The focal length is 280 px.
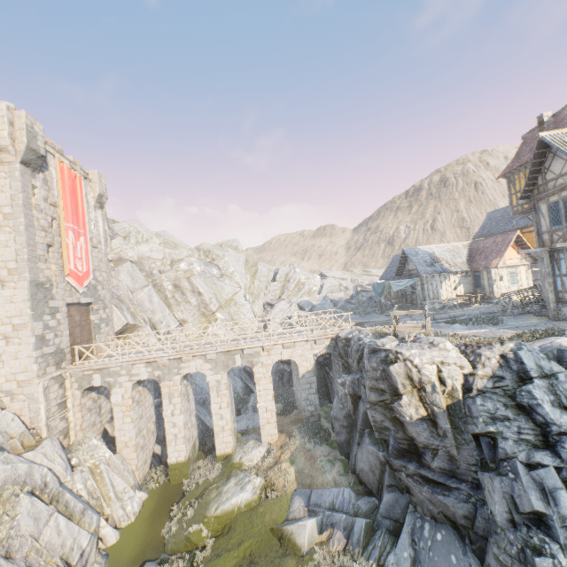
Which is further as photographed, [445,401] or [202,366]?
[202,366]

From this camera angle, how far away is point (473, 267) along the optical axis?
27766 millimetres

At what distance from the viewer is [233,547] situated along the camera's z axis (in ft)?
39.4

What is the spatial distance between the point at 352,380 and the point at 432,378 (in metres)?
5.46

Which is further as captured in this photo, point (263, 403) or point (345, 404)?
point (263, 403)

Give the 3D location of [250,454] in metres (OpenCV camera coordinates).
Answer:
(-2.10, 10.86, 17.95)

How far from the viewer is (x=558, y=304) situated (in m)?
16.0

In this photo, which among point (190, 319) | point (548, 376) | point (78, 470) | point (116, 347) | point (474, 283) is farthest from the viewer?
point (190, 319)

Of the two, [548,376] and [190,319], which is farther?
[190,319]

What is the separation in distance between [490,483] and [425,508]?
3.32 meters

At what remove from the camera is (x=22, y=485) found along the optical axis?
37.8 ft

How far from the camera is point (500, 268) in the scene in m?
26.3

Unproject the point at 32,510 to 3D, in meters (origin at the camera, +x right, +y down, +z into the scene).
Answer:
(-9.66, 8.74, 10.91)

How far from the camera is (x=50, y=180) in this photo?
1795cm

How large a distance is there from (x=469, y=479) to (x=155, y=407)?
2194cm

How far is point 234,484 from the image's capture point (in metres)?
15.3

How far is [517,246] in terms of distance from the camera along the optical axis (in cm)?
2638

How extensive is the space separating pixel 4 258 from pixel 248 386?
22.7 metres

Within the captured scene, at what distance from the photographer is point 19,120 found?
51.2 ft

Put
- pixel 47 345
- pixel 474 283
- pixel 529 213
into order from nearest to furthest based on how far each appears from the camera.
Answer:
1. pixel 47 345
2. pixel 529 213
3. pixel 474 283

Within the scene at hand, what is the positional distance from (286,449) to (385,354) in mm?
9746

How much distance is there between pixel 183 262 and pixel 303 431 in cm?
2574

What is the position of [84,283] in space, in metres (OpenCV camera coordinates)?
(-14.26, 0.03, 20.33)
